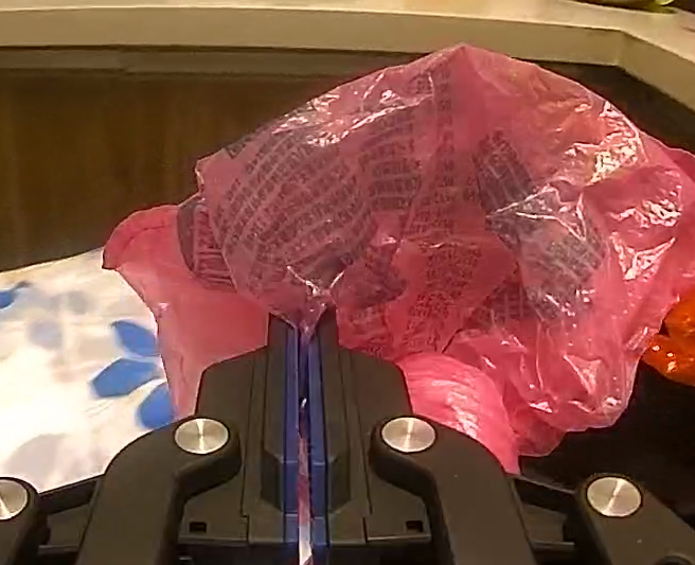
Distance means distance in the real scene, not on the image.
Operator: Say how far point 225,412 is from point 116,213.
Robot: 0.828 m.
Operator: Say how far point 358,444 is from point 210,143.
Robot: 0.771 m.
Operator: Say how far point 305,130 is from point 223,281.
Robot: 0.032 m.
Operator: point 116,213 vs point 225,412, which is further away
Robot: Point 116,213.
